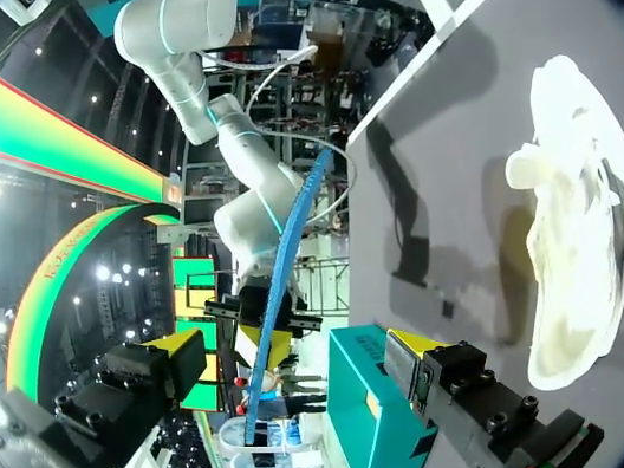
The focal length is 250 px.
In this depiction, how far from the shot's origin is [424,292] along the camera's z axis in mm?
453

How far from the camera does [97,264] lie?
3.603 m

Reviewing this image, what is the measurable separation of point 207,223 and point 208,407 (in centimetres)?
577.3

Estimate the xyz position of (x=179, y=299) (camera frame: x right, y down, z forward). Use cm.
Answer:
(-347.1, 168.8, 572.4)

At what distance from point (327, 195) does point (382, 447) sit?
239.9 cm

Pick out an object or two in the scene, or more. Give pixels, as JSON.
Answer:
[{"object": "white sneaker", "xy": [574, 233]}]

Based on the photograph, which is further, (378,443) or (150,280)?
(150,280)

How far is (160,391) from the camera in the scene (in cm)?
5.9

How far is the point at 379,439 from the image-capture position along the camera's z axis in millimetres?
301

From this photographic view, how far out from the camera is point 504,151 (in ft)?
0.815

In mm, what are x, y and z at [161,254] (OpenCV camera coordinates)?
(-3950, 509, 5711)

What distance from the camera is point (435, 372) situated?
6.2 cm

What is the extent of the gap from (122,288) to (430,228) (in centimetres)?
599.8

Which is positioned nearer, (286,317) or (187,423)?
(286,317)

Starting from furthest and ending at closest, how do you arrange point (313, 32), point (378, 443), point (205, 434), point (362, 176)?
point (205, 434)
point (313, 32)
point (362, 176)
point (378, 443)

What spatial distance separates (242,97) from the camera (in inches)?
89.44

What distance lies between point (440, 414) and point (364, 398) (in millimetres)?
790

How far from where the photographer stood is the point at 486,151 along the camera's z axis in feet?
0.930
